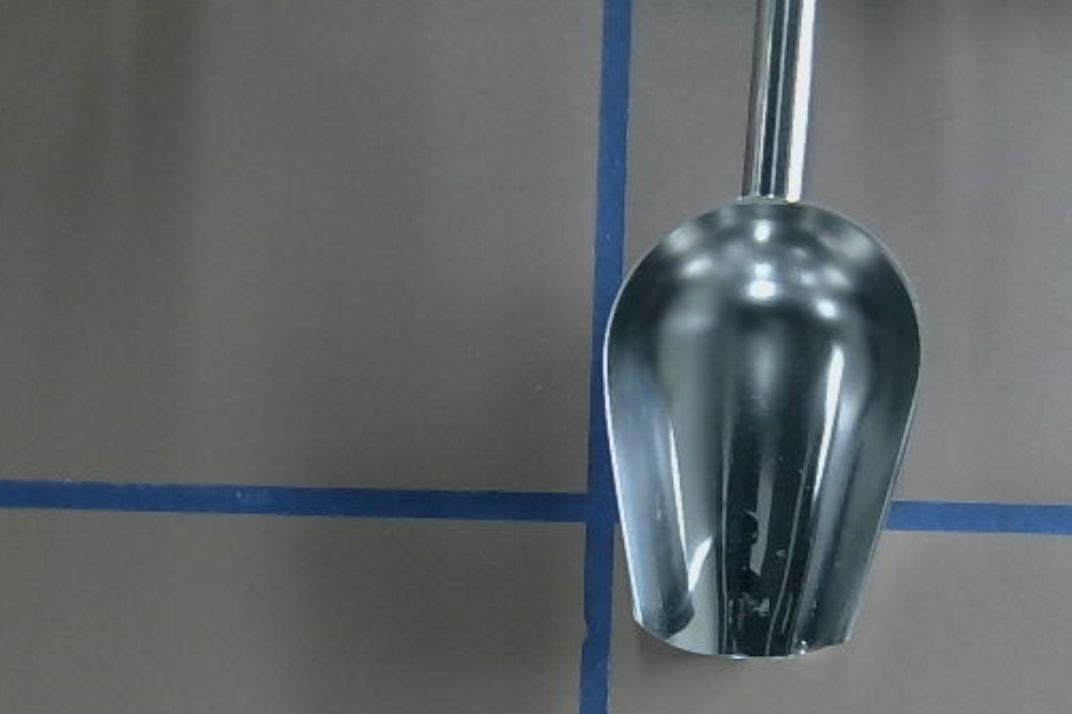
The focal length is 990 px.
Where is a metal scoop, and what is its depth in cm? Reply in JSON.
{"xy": [761, 431], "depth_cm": 31.1}
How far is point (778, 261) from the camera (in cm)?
29.9
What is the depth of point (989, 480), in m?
0.339
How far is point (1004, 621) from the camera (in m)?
0.336
